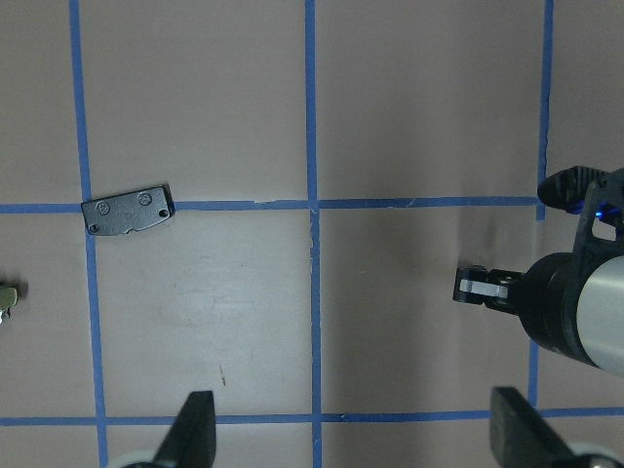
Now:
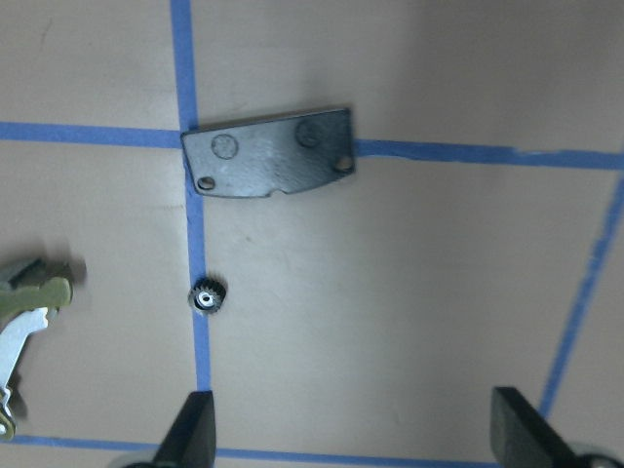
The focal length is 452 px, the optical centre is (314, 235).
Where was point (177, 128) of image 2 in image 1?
[81, 201]
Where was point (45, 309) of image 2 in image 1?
[2, 311]
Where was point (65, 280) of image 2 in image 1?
[15, 289]
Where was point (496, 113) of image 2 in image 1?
[239, 184]
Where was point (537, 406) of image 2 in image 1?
[310, 362]
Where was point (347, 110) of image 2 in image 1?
[163, 186]
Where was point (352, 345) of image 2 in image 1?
[187, 326]
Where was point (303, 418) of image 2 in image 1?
[163, 385]
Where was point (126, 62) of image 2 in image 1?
[56, 172]
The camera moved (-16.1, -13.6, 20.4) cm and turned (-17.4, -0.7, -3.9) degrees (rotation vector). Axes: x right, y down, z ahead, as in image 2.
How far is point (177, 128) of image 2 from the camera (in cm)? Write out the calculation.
Same point in image 1: (81, 201)
Lens distortion: small
Corrected for the turn = (81, 201) rotated by (17.4, 0.7, 3.9) degrees = (78, 38)
Disparity in x = 78 - 177 = -99 px
Pixels from centre = 78 - 314 = -236 px
Depth = (focal length × move right - pixels from centre × move ahead) / disparity = (452 × (-16.1) - (-236) × 20.4) / (-99) = (-7277.2 - (-4814.4)) / (-99) = -2462.8 / (-99) = 24.9 cm
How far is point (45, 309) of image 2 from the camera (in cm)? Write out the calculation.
Same point in image 1: (2, 311)
Lens distortion: small
Corrected for the turn = (2, 311) rotated by (17.4, 0.7, 3.9) degrees = (10, 151)
Disparity in y = 151 - 309 = -158 px
Pixels from centre = 151 - 235 = -84 px
Depth = (focal length × move down - pixels from centre × move ahead) / disparity = (452 × (-13.6) - (-84) × 20.4) / (-158) = (-6147.2 - (-1713.6)) / (-158) = -4433.6 / (-158) = 28.1 cm
